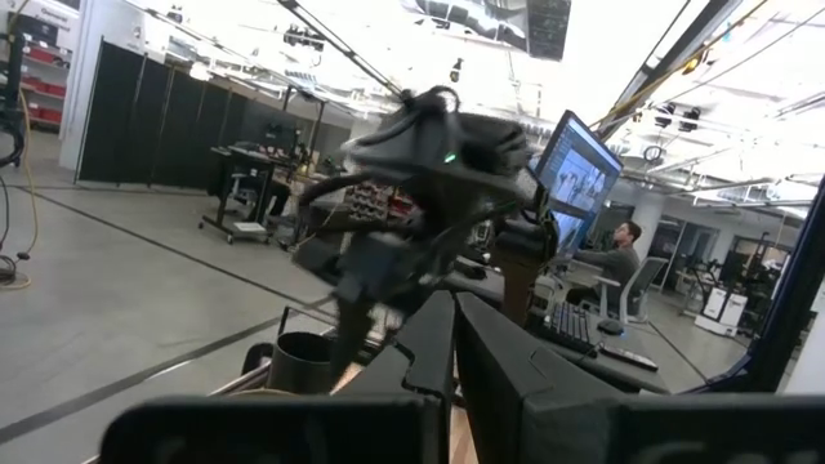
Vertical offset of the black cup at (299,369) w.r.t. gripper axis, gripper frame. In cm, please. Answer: 22.0 cm down.
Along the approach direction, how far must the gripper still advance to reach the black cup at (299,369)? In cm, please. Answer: 26.0 cm.
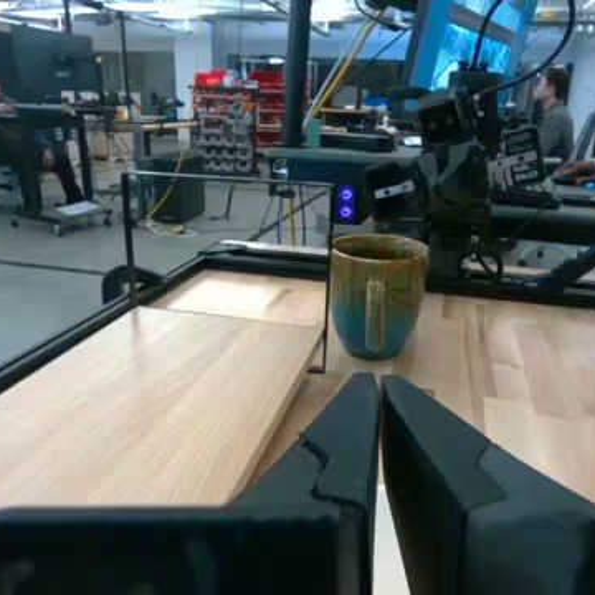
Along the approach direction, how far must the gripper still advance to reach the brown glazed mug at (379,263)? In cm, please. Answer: 37.2 cm.
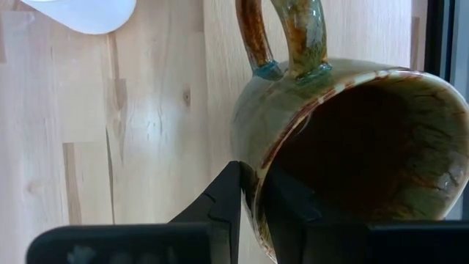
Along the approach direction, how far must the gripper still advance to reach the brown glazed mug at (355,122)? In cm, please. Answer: 3.8 cm.
